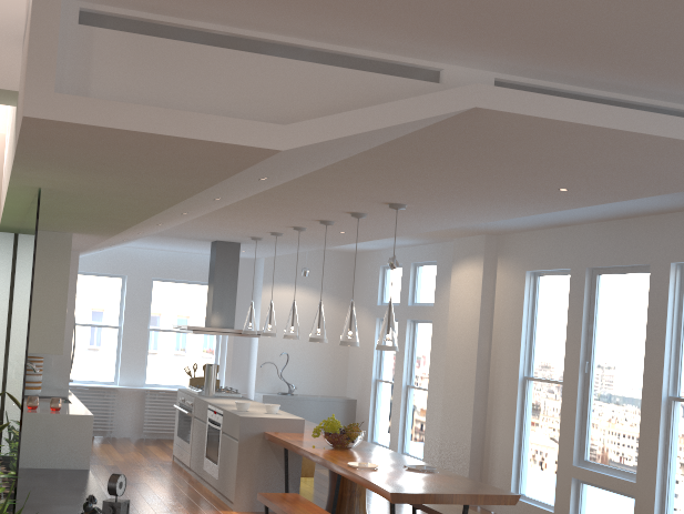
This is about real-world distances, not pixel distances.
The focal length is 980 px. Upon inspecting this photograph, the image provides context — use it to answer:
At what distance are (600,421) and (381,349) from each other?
8.40 ft

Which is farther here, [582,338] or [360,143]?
[582,338]

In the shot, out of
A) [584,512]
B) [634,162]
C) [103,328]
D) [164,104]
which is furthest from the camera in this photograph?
[103,328]

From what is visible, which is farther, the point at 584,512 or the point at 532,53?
the point at 584,512

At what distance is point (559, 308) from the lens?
8.96 m

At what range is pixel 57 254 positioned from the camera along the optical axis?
25.7 feet

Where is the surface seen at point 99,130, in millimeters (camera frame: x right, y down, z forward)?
(-820, -426, 3319)

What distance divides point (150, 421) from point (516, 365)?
5.67 metres

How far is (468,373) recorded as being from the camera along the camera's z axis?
32.6 ft

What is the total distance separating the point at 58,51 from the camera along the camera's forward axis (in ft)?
11.0

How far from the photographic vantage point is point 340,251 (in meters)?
13.4

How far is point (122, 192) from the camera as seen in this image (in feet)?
16.3

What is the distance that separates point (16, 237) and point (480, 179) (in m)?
4.63

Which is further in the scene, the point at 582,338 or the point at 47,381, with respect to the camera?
the point at 47,381

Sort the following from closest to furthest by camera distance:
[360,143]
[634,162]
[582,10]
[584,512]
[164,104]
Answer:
[582,10], [164,104], [360,143], [634,162], [584,512]

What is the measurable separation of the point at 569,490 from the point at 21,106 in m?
6.25

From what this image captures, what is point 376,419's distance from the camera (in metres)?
12.6

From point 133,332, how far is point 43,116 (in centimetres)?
1013

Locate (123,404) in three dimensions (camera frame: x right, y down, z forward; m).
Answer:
(-2.91, 1.97, 12.95)

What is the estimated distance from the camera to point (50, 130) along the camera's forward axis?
3384 millimetres

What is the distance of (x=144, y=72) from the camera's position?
3.44 metres

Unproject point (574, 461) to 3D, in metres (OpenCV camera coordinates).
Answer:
(1.97, 1.73, 8.32)

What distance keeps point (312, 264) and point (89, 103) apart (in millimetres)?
10175
